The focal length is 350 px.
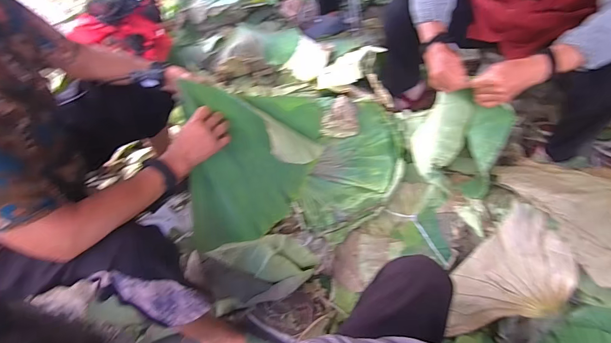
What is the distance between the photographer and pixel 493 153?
816mm

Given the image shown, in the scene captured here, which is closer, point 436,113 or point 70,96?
point 70,96

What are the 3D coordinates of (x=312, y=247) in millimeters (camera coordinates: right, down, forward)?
(18, 208, 953)

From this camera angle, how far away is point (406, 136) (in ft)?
3.541

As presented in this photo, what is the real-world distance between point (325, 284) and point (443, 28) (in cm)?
71.6

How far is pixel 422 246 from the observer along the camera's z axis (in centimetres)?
90.8

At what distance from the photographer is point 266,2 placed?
4.916 feet

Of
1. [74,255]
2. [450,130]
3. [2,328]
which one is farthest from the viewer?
[450,130]

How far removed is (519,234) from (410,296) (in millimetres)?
448

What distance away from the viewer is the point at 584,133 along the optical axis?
885 millimetres

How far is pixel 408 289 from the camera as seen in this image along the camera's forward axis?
48.5cm

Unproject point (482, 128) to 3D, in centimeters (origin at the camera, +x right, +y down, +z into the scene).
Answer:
(41.7, -10.0, 82.4)

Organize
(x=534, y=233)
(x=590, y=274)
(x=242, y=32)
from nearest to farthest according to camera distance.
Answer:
(x=590, y=274) → (x=534, y=233) → (x=242, y=32)

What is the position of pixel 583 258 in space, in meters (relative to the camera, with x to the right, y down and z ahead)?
(0.543, 0.170, 0.686)

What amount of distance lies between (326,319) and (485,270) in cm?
36.1

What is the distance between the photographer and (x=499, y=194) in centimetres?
86.7

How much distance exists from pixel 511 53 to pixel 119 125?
42.31 inches

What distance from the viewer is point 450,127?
2.902 feet

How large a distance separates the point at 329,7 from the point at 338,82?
510mm

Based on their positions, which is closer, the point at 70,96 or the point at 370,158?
the point at 70,96

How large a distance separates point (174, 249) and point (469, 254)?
26.22 inches

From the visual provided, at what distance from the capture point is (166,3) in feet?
5.285

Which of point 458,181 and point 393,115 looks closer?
point 458,181
